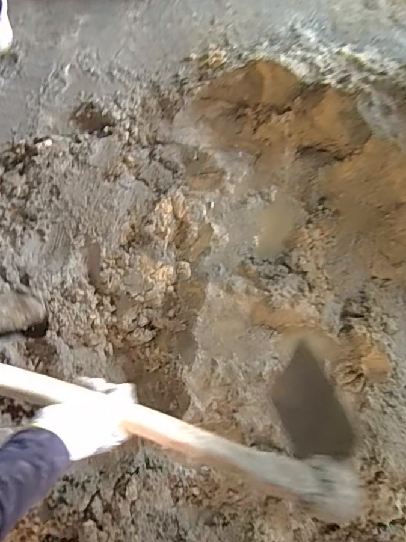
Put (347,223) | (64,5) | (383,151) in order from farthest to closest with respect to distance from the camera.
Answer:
(64,5) > (347,223) > (383,151)

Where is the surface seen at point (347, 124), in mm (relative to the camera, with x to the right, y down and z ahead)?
(436, -442, 1138)

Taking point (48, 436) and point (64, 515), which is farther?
point (64, 515)

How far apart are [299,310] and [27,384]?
0.721 m

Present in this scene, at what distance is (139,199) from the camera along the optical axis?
3.883 feet

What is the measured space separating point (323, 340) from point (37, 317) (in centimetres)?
76.3

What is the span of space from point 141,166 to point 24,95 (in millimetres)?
519

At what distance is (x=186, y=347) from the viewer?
3.389 feet

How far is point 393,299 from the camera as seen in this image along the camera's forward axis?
114.2 cm

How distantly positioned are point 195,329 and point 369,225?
636 millimetres

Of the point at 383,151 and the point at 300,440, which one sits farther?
the point at 383,151

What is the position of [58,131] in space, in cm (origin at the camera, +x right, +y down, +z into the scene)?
(-48.8, -47.3, 125.2)

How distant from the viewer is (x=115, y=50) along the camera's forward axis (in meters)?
1.315

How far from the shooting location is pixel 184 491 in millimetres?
1012

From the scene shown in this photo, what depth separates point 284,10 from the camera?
1403mm

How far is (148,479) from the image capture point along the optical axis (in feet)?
3.229

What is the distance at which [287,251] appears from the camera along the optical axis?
113.2 centimetres

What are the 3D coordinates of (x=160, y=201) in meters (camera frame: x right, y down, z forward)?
(-0.128, -0.212, 1.154)

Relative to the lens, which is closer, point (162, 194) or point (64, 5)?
point (162, 194)

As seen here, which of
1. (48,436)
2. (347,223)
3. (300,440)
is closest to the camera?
(48,436)

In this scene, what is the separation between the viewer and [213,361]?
3.309 ft

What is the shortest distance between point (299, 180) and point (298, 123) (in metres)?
0.196

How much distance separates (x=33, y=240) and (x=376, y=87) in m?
1.115
